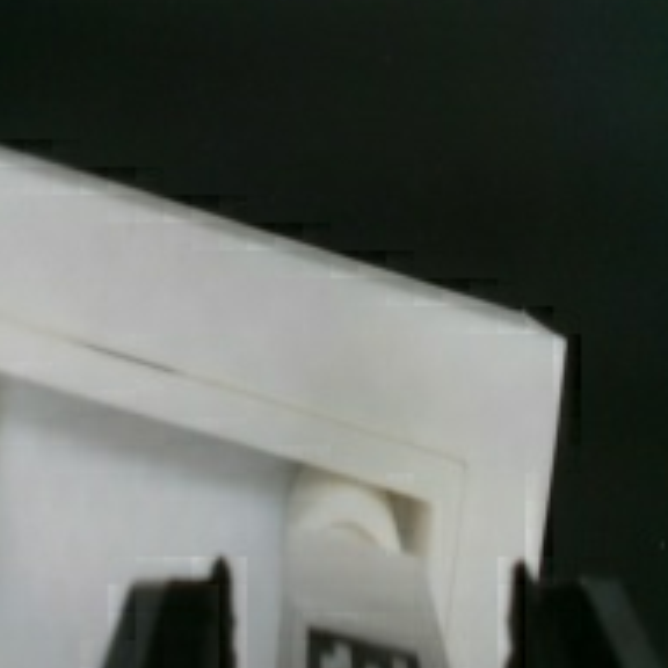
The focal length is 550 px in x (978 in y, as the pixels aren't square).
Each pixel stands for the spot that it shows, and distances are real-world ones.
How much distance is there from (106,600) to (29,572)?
0.072ft

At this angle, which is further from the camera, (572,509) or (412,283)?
(572,509)

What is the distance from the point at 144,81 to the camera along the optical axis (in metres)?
0.15

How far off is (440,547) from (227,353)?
0.06 m

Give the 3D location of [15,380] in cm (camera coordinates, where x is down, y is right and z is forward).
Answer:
(0.7, -8.8, 15.4)

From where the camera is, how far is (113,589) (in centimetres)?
15.9

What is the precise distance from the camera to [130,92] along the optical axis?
5.91 inches

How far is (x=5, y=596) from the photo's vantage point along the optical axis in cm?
15.9

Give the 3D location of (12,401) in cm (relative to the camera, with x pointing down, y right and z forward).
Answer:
(1.1, -9.0, 15.4)

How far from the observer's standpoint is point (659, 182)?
154mm

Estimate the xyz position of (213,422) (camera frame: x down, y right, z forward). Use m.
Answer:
(0.012, -0.028, 0.130)

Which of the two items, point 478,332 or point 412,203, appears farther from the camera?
point 412,203

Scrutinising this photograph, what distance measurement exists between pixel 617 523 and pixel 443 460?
0.07 metres

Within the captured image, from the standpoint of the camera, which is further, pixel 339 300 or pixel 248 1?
pixel 248 1

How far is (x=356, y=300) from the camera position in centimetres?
12.8

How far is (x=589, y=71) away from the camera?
0.15 m

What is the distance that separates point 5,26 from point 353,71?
9.4 cm

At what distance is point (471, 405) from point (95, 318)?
0.09 metres

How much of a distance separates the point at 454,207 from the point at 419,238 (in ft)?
0.04

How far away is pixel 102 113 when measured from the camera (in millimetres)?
151

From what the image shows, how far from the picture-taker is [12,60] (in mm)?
149
